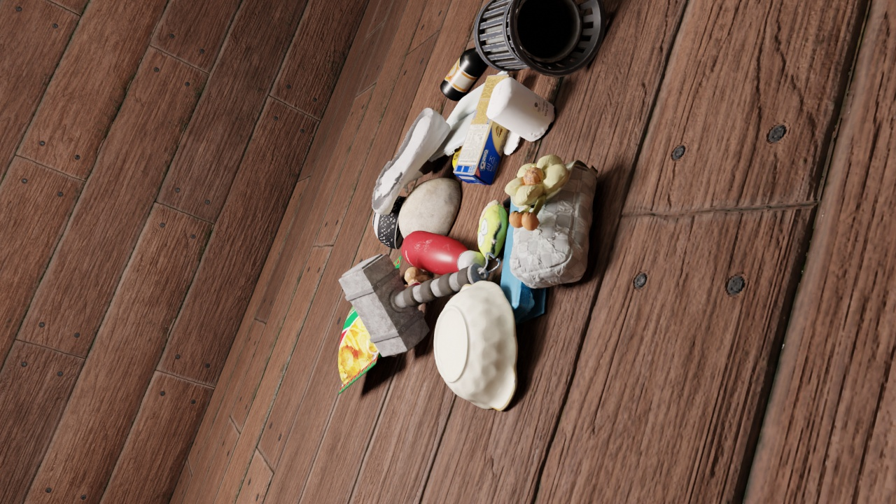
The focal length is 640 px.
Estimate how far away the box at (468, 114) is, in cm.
134.8
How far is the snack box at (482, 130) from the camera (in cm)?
121.4
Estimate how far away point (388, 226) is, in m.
1.413
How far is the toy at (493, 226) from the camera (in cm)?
108.1
